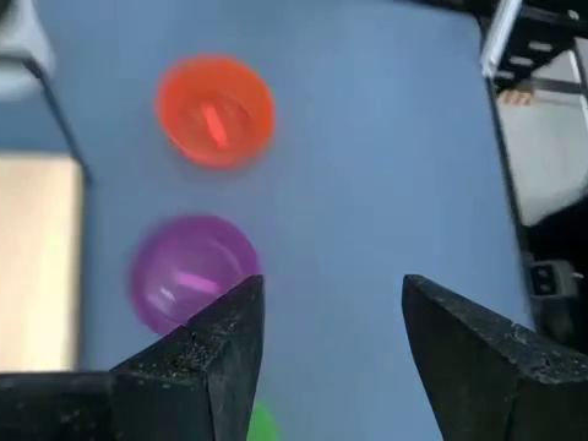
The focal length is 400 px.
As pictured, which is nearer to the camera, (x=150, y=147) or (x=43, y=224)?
(x=43, y=224)

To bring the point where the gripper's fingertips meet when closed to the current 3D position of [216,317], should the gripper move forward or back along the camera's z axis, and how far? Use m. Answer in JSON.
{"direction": "back", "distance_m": 0.032}

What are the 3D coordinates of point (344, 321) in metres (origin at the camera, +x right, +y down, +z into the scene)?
(0.057, 0.114, 0.445)

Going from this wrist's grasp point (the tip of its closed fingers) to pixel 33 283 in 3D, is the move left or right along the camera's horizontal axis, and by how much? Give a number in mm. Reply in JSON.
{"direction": "left", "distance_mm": 227}

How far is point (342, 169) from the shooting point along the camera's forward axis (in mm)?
498

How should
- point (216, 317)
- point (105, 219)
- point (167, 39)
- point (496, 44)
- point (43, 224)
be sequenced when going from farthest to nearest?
1. point (496, 44)
2. point (167, 39)
3. point (105, 219)
4. point (43, 224)
5. point (216, 317)

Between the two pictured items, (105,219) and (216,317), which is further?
(105,219)

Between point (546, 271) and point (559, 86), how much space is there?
7.235 ft

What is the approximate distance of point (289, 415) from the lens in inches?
15.64

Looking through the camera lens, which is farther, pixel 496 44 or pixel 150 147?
pixel 496 44

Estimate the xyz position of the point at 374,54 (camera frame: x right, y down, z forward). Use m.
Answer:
(0.114, -0.235, 0.561)

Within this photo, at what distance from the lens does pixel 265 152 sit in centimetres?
47.6

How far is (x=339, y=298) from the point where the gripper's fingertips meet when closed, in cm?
35.1

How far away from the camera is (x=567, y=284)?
0.514 m

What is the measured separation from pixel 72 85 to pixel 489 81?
1.891ft

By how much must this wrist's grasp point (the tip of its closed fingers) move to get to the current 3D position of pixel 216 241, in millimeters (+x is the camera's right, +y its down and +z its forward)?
(-95, 3, 318)

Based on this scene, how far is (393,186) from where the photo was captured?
1.678ft

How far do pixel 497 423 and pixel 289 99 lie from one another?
477 millimetres

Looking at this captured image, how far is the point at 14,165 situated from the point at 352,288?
356 mm

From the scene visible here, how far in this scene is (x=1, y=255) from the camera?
1.070 feet

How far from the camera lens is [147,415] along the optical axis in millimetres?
41

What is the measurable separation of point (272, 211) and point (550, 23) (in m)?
0.596

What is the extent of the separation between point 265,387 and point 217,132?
0.932 feet

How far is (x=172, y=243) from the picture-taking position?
41.6 cm

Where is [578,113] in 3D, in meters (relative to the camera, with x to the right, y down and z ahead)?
(1.593, -0.599, 2.181)

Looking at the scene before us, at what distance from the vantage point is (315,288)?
447 mm

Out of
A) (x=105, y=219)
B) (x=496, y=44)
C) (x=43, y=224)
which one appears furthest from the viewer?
(x=496, y=44)
